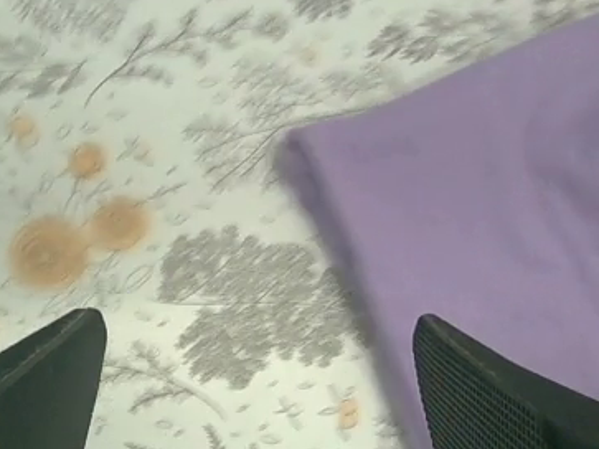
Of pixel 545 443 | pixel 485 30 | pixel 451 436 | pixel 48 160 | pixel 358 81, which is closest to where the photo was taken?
pixel 545 443

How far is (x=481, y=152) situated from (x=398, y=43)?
8.5cm

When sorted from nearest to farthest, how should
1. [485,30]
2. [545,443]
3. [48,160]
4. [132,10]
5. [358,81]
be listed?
[545,443] → [48,160] → [132,10] → [358,81] → [485,30]

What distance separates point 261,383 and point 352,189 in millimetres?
121

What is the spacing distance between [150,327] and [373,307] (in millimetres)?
124

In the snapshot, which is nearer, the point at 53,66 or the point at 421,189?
the point at 53,66

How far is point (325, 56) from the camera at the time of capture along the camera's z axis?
0.396 metres

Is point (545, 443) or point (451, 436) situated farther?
point (451, 436)

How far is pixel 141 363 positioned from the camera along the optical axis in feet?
1.122

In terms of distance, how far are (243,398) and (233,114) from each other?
0.528 ft

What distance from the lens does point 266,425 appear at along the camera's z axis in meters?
0.356

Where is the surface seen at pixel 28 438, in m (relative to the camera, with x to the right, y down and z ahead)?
(-0.043, 0.034, 0.099)

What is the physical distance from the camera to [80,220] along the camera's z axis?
343 millimetres

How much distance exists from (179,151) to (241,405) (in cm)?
14.6

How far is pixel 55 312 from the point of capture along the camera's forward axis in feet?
1.093

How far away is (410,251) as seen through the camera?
14.71 inches

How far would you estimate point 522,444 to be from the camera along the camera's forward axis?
0.086m

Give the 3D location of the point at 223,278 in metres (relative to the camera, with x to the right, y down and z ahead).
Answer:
(-0.043, 0.030, 0.361)

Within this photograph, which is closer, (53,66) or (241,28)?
(53,66)

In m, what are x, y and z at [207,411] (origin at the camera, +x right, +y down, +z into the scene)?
(-0.051, 0.102, 0.348)

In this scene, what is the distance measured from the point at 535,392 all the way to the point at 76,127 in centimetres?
30.7

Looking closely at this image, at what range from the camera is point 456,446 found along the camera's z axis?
11.4cm

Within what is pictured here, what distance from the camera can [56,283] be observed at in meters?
0.335
